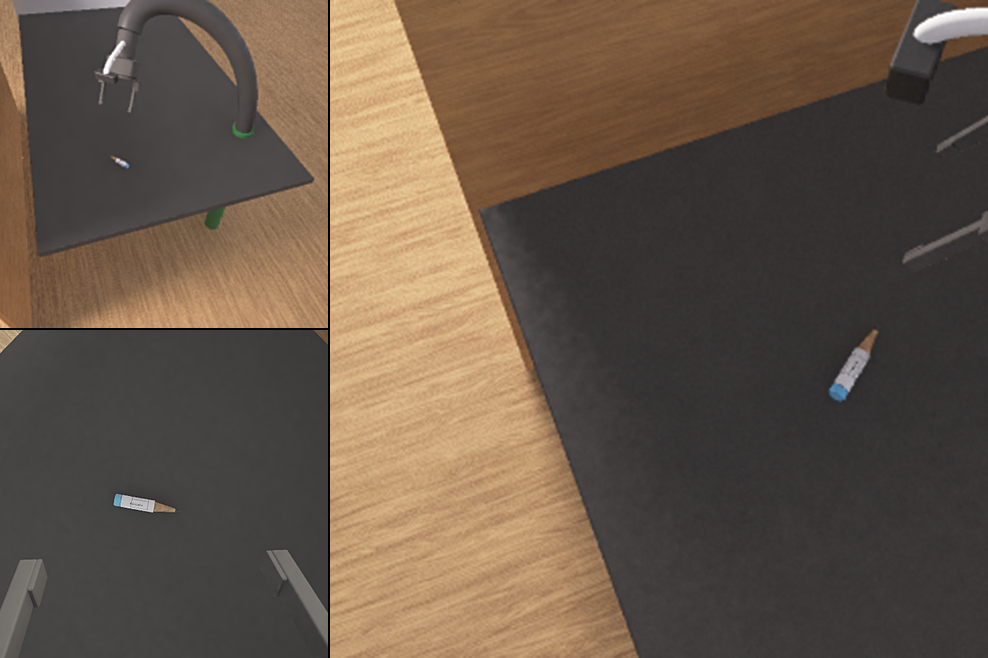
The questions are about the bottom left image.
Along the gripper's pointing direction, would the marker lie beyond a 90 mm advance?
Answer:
yes
